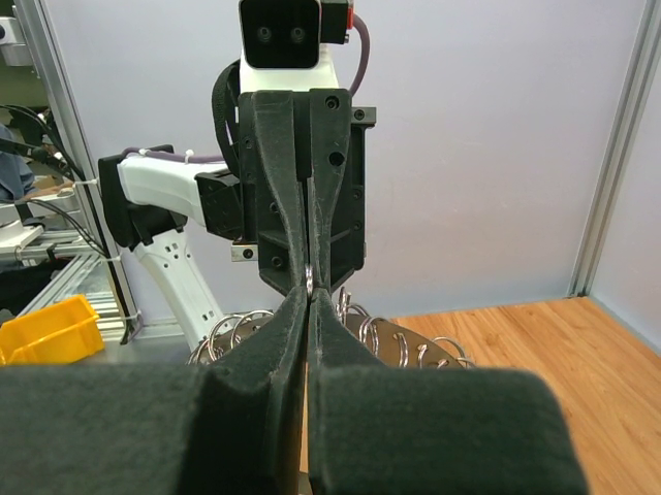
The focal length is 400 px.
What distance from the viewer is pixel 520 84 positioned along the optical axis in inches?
29.01

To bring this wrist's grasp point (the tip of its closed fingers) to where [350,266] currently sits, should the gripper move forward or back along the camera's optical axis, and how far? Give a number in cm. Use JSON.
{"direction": "forward", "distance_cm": 7.9}

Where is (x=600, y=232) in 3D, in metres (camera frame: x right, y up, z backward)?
(0.597, 0.027, -0.870)

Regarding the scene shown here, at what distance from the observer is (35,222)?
128.5 centimetres

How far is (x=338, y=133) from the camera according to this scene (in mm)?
204

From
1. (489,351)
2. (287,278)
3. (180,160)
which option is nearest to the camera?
(287,278)

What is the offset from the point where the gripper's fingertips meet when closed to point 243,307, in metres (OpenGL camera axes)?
(-0.182, -0.121, -0.749)

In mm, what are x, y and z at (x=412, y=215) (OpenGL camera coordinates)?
(176, 62, -832)

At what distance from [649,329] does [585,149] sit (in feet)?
1.235

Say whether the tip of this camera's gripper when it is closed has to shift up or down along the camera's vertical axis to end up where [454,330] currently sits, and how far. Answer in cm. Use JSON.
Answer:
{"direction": "down", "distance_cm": 15.5}

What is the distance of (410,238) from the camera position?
854 mm

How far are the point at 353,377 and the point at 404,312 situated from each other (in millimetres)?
925

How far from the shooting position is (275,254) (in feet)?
0.720

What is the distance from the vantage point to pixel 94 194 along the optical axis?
72.0cm

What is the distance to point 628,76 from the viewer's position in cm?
74.7

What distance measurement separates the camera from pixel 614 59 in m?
0.734

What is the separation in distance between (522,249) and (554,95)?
1.067 ft

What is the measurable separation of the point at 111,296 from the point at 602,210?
1146mm

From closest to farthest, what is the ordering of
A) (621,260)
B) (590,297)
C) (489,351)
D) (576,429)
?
(576,429), (489,351), (621,260), (590,297)

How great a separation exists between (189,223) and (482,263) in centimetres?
63.5

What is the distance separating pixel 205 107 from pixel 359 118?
554 millimetres

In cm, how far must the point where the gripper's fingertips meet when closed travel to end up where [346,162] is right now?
8.1

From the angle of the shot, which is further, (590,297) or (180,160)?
(590,297)

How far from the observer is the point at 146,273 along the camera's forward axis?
823mm

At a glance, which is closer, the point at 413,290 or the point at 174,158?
the point at 174,158

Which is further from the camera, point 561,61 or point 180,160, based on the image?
point 561,61

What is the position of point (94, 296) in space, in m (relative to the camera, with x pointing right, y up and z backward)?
(-0.576, -0.128, -0.986)
